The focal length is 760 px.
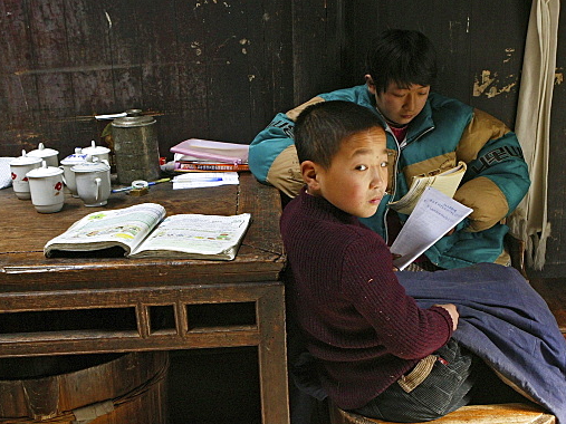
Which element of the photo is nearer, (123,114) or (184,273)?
(184,273)

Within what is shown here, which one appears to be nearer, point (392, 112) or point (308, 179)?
point (308, 179)

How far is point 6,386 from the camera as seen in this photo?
2184mm

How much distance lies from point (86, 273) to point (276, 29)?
4.70ft

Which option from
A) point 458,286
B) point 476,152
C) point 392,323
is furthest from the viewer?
point 476,152

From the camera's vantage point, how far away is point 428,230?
2.27 metres

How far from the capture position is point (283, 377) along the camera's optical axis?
202cm

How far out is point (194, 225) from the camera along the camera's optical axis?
2145 millimetres

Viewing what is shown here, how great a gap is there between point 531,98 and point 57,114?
6.09 ft

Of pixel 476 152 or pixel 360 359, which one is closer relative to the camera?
pixel 360 359

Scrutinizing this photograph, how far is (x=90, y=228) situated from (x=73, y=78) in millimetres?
1119

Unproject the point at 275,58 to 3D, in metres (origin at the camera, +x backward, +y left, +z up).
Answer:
(-3.00, 0.03, 0.59)

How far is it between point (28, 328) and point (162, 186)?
66 centimetres

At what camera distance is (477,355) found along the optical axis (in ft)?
6.66

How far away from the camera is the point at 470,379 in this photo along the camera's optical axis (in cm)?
204

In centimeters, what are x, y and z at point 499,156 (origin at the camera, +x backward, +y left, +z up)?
(-271, -78, 20)

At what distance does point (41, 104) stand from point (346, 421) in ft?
5.80

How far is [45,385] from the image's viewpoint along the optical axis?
7.13 feet

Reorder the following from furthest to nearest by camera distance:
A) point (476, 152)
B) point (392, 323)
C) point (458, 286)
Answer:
point (476, 152)
point (458, 286)
point (392, 323)

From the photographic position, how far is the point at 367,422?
6.52 feet

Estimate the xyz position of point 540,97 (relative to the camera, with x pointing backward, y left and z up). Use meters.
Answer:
(-3.01, -1.03, 0.45)

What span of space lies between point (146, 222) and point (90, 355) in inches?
21.4

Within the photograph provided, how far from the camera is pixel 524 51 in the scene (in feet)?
9.95
